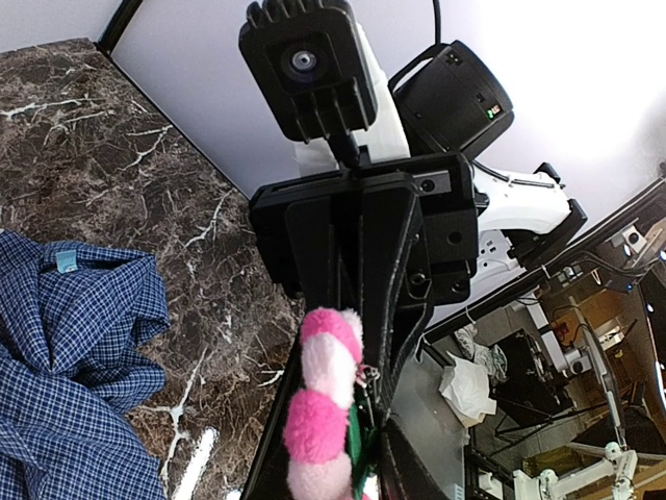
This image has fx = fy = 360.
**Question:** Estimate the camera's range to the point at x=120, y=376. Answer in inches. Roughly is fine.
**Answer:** 11 in.

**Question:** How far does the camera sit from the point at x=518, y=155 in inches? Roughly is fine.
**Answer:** 24 in.

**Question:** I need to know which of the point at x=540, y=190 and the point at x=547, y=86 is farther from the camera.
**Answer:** The point at x=547, y=86.

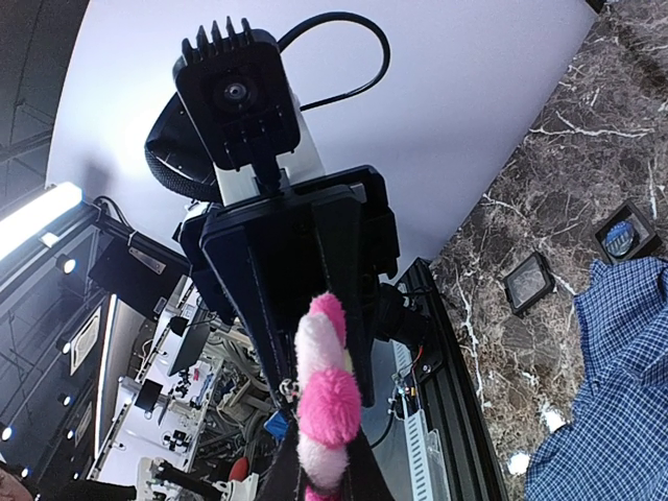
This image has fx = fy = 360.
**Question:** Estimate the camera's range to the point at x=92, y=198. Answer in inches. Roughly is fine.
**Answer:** 30 in.

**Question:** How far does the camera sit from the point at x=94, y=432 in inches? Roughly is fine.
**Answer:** 173 in.

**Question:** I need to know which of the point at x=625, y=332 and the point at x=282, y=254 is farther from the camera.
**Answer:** The point at x=625, y=332.

